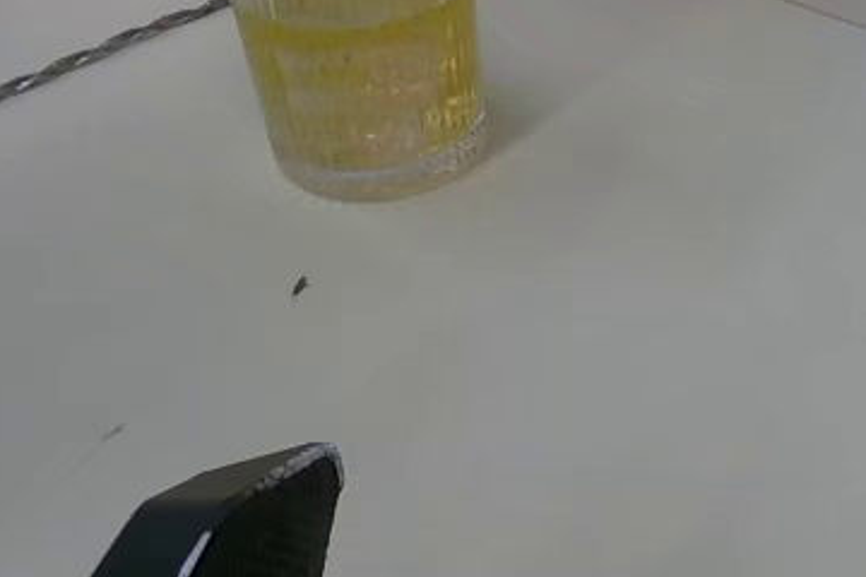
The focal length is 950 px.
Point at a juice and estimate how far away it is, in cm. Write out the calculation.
Pixel: (362, 49)
Edges: (259, 86), (475, 50)
Size in pixels = √((475 - 259)² + (86 - 50)²) = 219 px
Physical size ≈ 6.3 cm
Distance = focal length × physical size / size in pixels = 950 × 6.3 / 219 = 27.3 cm
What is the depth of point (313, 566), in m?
0.094
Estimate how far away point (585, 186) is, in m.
0.287
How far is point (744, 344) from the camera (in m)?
0.238
